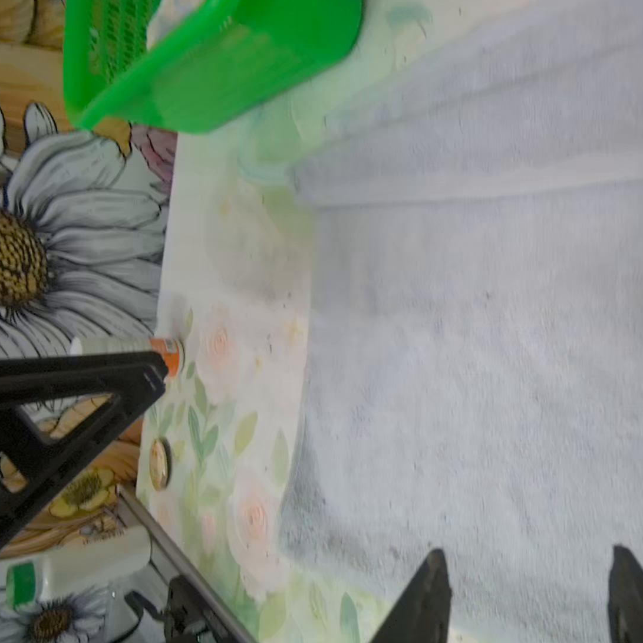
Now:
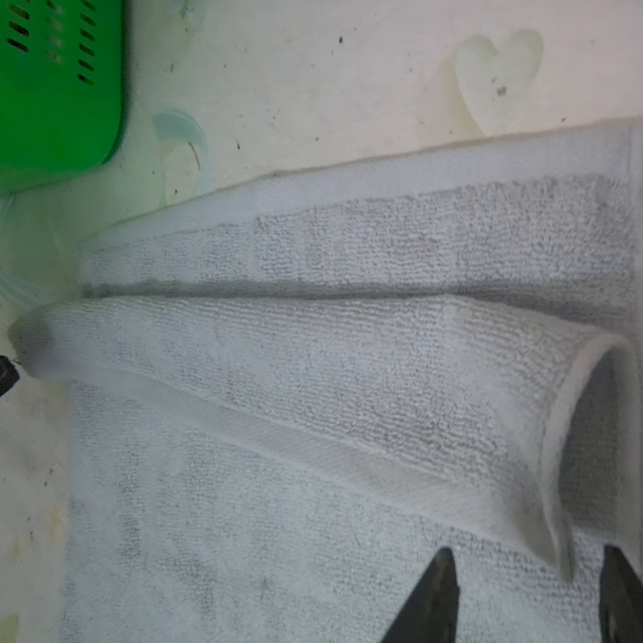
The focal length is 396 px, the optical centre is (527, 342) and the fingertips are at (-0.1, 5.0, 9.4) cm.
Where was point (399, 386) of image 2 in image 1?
[606, 111]
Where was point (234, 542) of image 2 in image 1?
[461, 275]
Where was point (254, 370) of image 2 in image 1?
[484, 142]
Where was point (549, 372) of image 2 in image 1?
out of view
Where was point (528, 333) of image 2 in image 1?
out of view
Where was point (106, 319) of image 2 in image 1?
[363, 143]
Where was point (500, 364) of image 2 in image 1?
out of view
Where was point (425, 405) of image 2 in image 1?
[628, 115]
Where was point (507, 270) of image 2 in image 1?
out of view
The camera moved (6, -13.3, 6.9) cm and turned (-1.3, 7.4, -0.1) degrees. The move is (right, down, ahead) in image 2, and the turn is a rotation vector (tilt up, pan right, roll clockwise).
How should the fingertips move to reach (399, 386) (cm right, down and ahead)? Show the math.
Same point in image 1: (606, 111)
Lens distortion: small, but non-square pixels can throw off triangulation
Depth by eye ≈ 13.6 cm
Right of the camera = (x − centre x) × depth ÷ focal length = (399 − 527) × 13.6 ÷ 396 = -4.4 cm
Down from the camera = (y − centre y) × depth ÷ focal length = (386 − 342) × 13.6 ÷ 396 = 1.5 cm
From the fingertips = (right, down, depth) − fingertips = (-4.4, 1.5, 13.6) − (-0.1, 5.0, 9.4) = (-4.3, -3.5, 4.2) cm
Would closing now pinch that exact spot? no
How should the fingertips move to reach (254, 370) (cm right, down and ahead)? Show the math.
Same point in image 1: (484, 142)
Lens distortion: small, but non-square pixels can throw off triangulation
Depth by eye ≈ 16.6 cm
Right of the camera = (x − centre x) × depth ÷ focal length = (254 − 527) × 16.6 ÷ 396 = -11.4 cm
Down from the camera = (y − centre y) × depth ÷ focal length = (370 − 342) × 16.6 ÷ 396 = 1.2 cm
From the fingertips = (right, down, depth) − fingertips = (-11.4, 1.2, 16.6) − (-0.1, 5.0, 9.4) = (-11.3, -3.8, 7.2) cm
Would closing now pinch that exact spot? no
